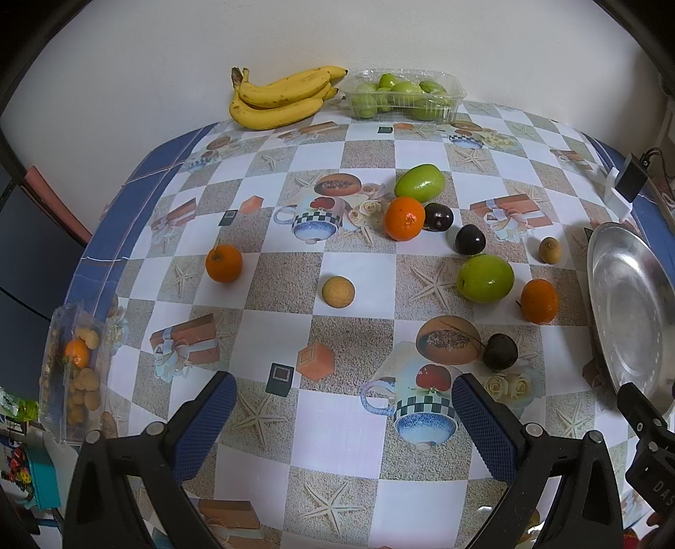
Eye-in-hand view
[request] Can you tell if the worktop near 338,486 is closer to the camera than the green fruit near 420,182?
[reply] yes
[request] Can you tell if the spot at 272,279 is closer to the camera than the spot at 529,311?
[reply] no
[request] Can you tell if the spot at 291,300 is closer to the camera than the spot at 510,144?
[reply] yes
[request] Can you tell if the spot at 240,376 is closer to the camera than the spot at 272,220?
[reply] yes
